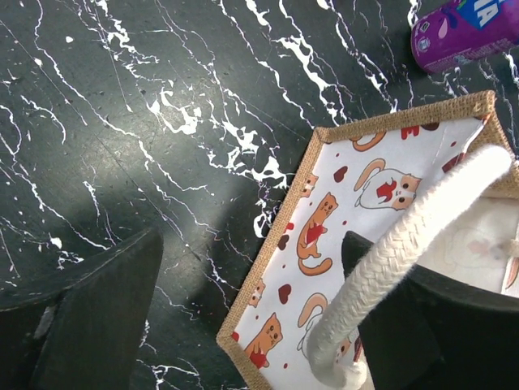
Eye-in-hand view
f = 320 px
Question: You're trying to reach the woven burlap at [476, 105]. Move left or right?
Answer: right

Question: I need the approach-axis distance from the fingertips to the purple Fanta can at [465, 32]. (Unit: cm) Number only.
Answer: 22.4

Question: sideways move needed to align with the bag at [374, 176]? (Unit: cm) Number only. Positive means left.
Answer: -8.6

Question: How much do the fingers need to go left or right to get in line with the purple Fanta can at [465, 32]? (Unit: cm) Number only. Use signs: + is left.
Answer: -19.7

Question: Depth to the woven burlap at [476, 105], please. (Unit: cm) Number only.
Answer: 17.0

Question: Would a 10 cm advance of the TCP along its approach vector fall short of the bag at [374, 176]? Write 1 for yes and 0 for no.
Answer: 0

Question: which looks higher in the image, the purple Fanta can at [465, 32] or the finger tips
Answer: the purple Fanta can at [465, 32]

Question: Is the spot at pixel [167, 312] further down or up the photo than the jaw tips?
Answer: down

